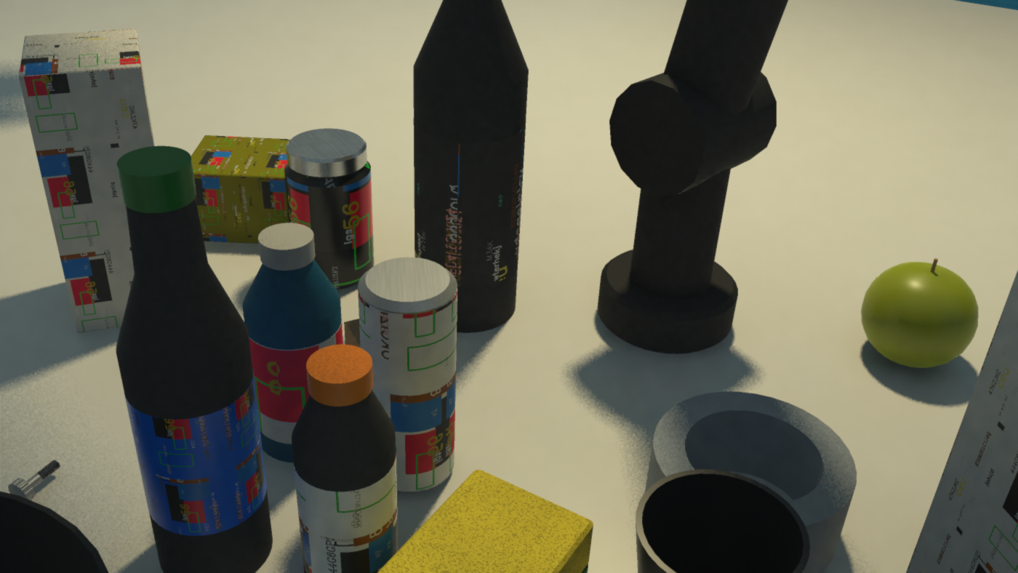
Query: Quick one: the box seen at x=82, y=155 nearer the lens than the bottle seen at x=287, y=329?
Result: Nope
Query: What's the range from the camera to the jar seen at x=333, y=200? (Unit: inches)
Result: Approx. 28.4 inches
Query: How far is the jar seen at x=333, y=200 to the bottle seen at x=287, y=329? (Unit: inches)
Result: Approx. 7.5 inches
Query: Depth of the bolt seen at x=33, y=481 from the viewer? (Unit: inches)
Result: Approx. 22.4 inches
